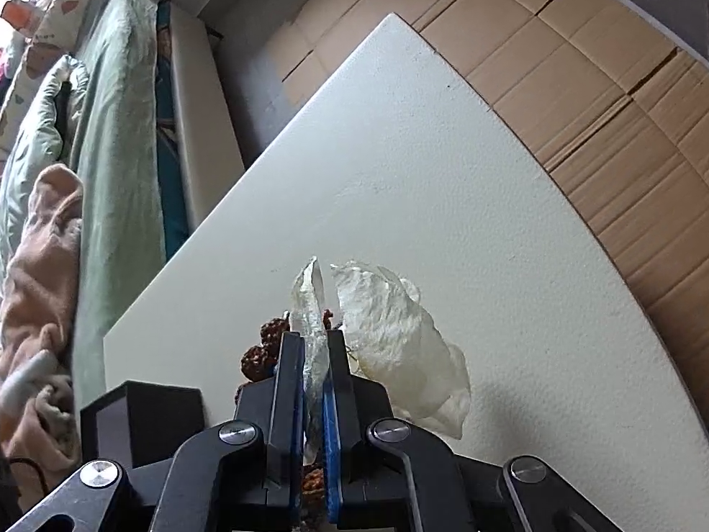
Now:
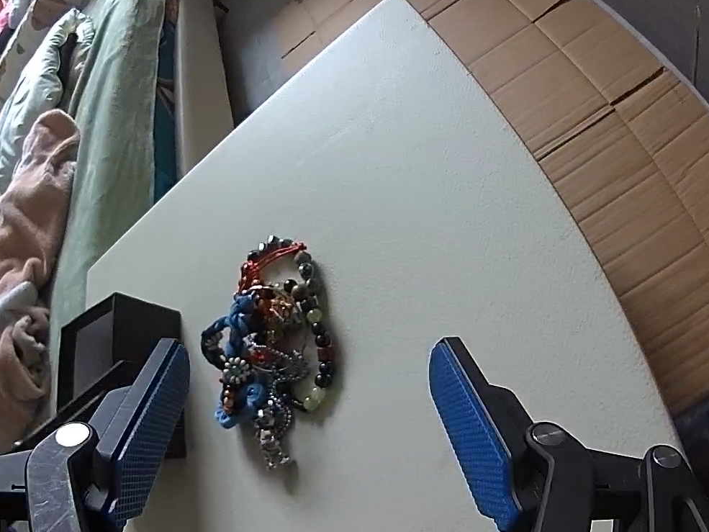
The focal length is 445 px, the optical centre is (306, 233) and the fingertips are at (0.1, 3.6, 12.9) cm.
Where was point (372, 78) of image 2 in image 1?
[374, 111]
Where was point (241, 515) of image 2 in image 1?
out of view
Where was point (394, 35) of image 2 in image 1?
[392, 62]
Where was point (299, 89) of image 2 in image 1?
[300, 131]
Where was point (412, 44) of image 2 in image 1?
[412, 69]
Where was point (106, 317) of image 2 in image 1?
[122, 403]
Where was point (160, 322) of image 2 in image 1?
[179, 402]
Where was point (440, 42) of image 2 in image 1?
[439, 60]
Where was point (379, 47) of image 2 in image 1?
[379, 77]
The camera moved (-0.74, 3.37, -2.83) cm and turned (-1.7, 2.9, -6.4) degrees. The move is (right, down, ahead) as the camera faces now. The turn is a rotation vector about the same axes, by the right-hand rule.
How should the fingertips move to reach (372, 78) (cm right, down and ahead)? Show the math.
In image 1: (374, 111)
Lens distortion: too large to triangulate
Depth by eye ≈ 27.4 cm
Right of the camera ≈ 4.3 cm
Down from the camera ≈ -10.0 cm
Offset = (right, down, depth) − fingertips = (4.3, -10.0, 27.4) − (0.1, 3.6, 12.9) = (4.2, -13.6, 14.5) cm
If I closed now, would that point be between the fingertips? no
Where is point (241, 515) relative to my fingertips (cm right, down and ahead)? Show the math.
In image 1: out of view, so can't triangulate
Depth by eye ≈ 22.6 cm
Right of the camera ≈ -3.9 cm
Down from the camera ≈ 17.0 cm
Offset = (right, down, depth) − fingertips = (-3.9, 17.0, 22.6) − (0.1, 3.6, 12.9) = (-4.0, 13.4, 9.7) cm
If I closed now, would that point be between the fingertips? no
